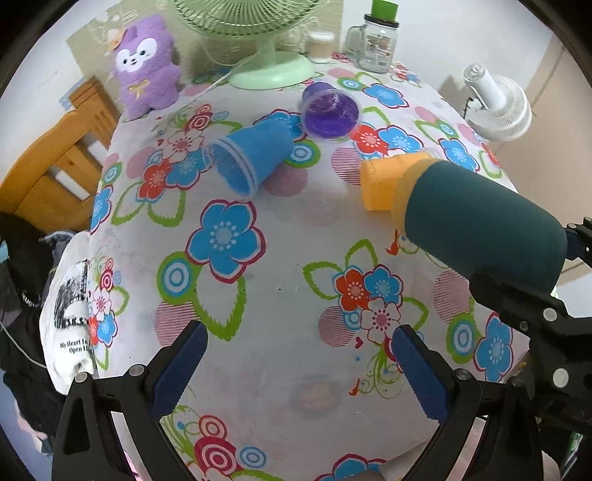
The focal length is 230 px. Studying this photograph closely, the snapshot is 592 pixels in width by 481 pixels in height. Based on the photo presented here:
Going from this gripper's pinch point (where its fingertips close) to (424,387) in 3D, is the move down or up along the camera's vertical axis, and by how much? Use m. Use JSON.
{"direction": "down", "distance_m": 0.018}

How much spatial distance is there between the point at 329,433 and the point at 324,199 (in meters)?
0.24

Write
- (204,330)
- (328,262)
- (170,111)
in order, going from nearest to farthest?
(204,330) < (328,262) < (170,111)

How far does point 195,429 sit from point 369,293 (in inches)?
8.97

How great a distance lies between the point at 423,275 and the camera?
0.22 meters

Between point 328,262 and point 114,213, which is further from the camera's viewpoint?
point 114,213

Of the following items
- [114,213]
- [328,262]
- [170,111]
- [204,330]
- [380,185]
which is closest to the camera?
[204,330]

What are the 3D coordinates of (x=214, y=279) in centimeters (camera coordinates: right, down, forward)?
(-8.3, 2.2, 21.6)

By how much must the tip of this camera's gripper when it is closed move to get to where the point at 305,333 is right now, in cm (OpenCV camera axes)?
(0.7, 3.5, 6.9)

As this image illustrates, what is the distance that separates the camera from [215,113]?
30.3 centimetres

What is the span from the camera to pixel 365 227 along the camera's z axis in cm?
23.4

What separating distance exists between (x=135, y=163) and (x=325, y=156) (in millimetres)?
298

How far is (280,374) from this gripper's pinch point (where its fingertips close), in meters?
0.09

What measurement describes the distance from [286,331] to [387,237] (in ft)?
0.46

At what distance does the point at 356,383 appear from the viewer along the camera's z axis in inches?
7.23

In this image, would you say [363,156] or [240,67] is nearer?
[363,156]

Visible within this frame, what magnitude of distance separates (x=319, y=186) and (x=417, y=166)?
14.4 cm

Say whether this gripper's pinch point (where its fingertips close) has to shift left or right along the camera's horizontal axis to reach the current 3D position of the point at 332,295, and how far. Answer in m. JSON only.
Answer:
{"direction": "right", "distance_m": 0.032}

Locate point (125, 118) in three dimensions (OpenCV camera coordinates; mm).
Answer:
(-386, -312, 325)

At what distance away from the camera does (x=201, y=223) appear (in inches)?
9.31

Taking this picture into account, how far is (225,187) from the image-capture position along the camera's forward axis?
0.25 meters

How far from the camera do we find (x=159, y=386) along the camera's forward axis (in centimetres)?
6.0

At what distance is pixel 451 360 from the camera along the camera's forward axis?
185 millimetres

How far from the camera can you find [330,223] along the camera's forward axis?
23.5 cm

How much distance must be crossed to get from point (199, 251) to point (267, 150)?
12.6 cm

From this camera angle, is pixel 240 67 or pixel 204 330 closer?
pixel 204 330

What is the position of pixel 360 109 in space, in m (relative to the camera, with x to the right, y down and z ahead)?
(0.078, -0.184, 0.231)
